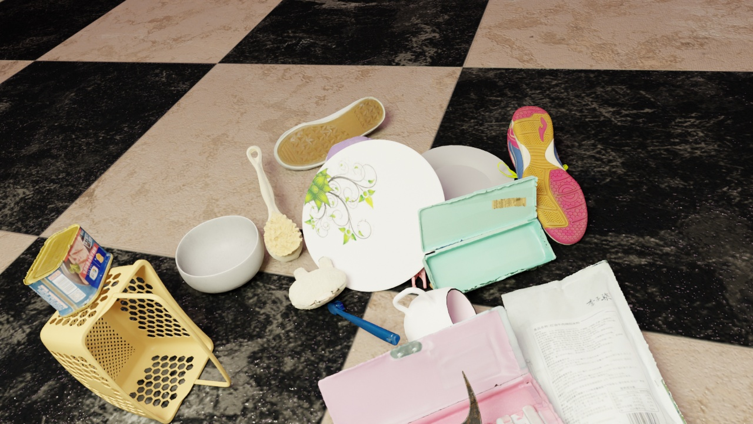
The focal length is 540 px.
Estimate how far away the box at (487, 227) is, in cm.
75.0
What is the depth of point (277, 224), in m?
0.876
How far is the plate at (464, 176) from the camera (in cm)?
91.8
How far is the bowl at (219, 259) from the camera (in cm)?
84.1
